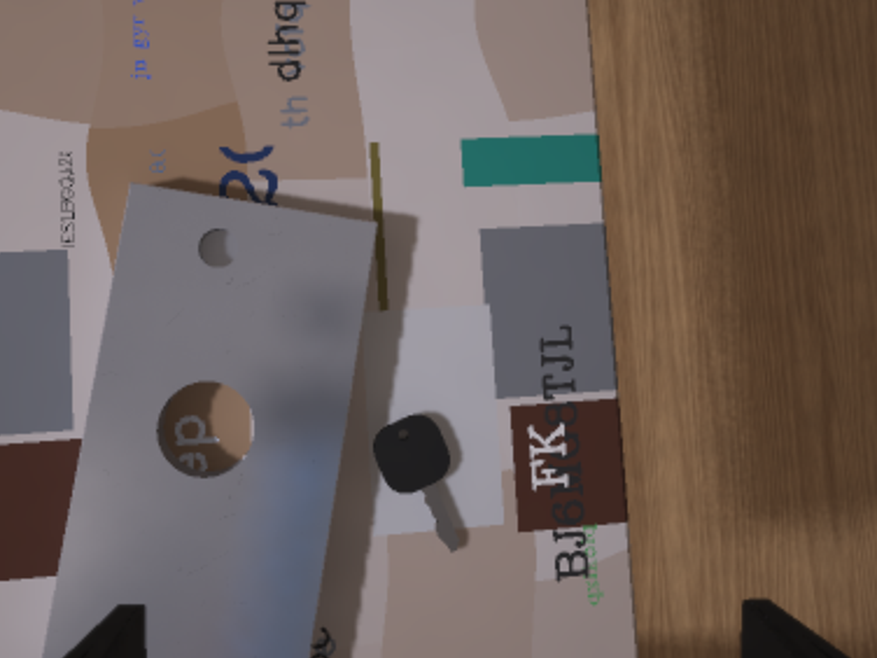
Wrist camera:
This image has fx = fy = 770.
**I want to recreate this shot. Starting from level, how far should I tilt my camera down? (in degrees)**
82°

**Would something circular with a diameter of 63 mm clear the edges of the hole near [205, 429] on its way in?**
no

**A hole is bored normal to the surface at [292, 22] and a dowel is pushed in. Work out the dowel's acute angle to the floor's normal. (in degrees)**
0°

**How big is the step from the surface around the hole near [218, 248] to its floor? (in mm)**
6 mm

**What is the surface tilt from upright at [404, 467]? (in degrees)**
90°

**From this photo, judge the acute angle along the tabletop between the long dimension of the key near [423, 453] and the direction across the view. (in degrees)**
66°

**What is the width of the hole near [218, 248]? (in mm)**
15 mm

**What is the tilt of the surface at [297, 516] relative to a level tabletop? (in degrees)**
0°

